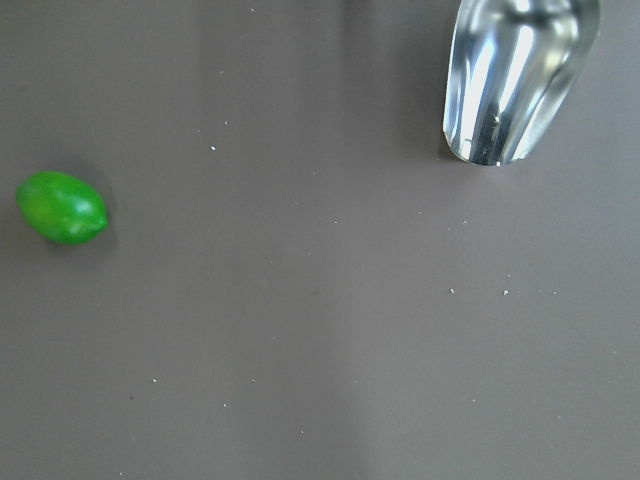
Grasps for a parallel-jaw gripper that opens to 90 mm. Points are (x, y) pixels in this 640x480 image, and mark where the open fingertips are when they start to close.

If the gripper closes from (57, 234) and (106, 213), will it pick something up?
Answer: No

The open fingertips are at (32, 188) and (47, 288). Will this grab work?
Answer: No

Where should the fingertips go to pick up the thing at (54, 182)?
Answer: [[43, 239], [104, 176]]

